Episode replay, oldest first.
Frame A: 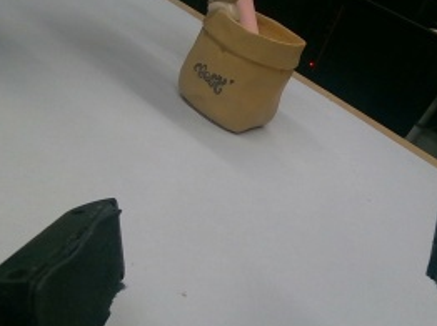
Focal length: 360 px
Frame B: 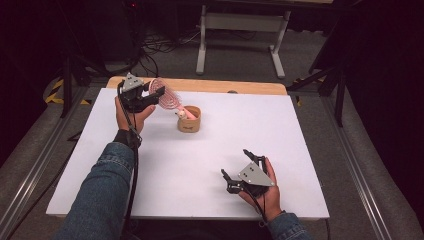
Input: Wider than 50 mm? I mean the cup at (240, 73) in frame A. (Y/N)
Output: Y
